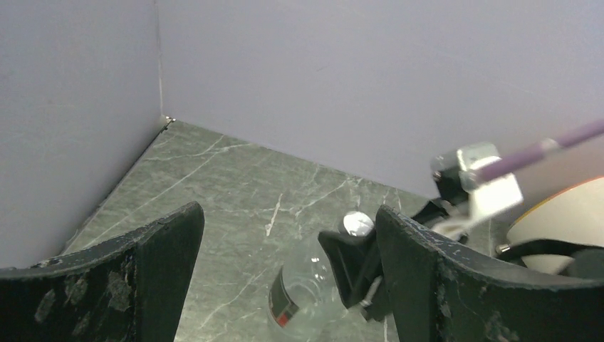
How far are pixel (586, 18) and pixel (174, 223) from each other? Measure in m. around 0.623 m
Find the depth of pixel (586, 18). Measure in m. around 0.448 m
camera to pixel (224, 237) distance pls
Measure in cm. around 52.8 cm
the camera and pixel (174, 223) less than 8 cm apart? no
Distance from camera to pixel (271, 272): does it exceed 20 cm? yes
